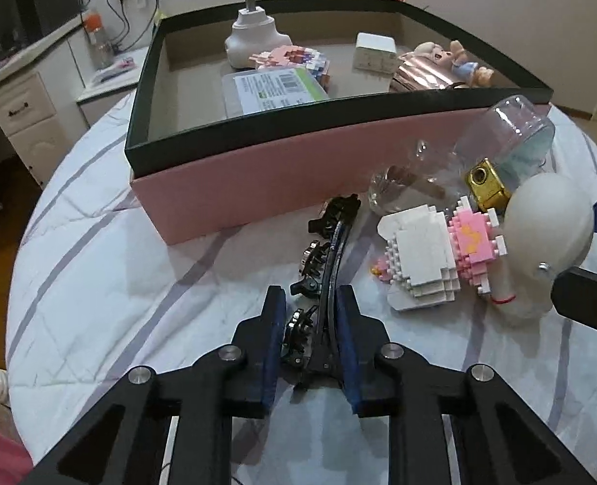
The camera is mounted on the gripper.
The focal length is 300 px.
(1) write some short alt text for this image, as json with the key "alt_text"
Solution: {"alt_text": "black gripper jaws around a dark hair clip on a cloth-covered table, with an open box and small toys nearby"}
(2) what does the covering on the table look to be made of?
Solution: it looks like quilted fabric.
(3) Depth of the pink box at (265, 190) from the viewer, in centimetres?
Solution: around 13.4 centimeters
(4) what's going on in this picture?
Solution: a black gripper is closing around a dark hair clip on a table with a striped white cover, next to an open box and a few small trinkets.
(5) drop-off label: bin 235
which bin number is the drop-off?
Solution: bin 235
